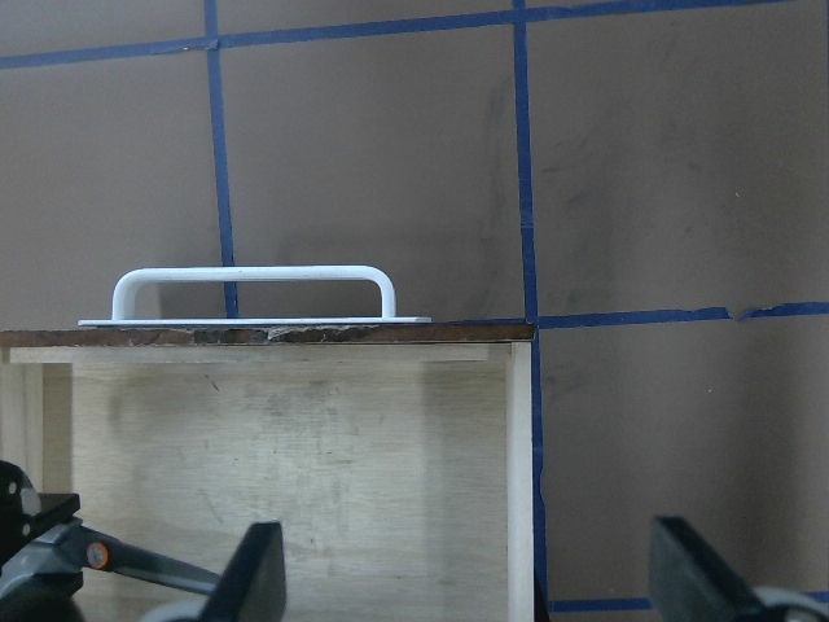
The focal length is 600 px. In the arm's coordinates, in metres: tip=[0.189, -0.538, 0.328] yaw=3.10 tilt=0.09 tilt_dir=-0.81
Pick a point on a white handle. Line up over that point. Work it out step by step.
White handle: pixel (127, 285)
Where the gripper would land: (460, 393)
Error right in the picture ≈ -0.194 m
Error up in the picture ≈ 0.070 m
Picture right, in the arm's axes = (cos(yaw), sin(yaw)) = (cos(3.10), sin(3.10)) = (-0.999, 0.042)
Picture up, in the arm's axes = (-sin(yaw), cos(yaw)) = (-0.042, -0.999)
Move = error right · picture right + error up · picture up = -0.194 · (-0.999, 0.042) + 0.070 · (-0.042, -0.999) = (0.191, -0.078) m
New position = tip + move = (0.189, -0.538) + (0.191, -0.078) = (0.380, -0.616) m
Length of the move = √(0.191² + (-0.078)²) = 0.206 m
Lined up already (within 0.02 m)? 0.206 ≥ 0.02, so no
